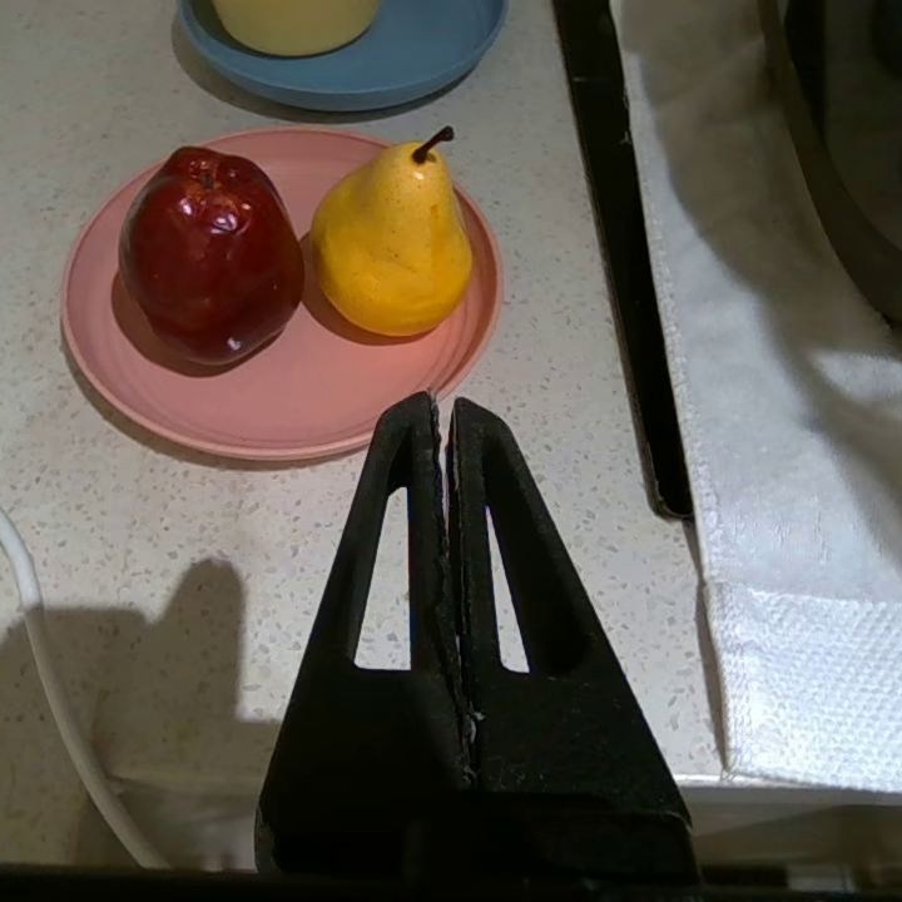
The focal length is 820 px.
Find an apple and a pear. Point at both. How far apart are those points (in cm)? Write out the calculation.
Apple: pixel (207, 256), depth ≈ 30.5 cm
Pear: pixel (392, 244), depth ≈ 32.1 cm
Difference in the image plane ≈ 7.1 cm
Depth difference = 32.1 - 30.5 = 1.6 cm
Straight-line distance = sqrt(difference in the image plane^2 + depth difference^2) = sqrt(7.1^2 + 1.6^2) = 7.3 cm
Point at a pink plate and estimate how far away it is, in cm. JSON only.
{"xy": [201, 420], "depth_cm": 33.5}
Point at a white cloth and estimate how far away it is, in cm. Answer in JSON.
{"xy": [865, 526], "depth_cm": 31.3}
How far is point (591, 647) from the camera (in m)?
0.085
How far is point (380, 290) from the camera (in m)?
0.334
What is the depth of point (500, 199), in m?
0.408
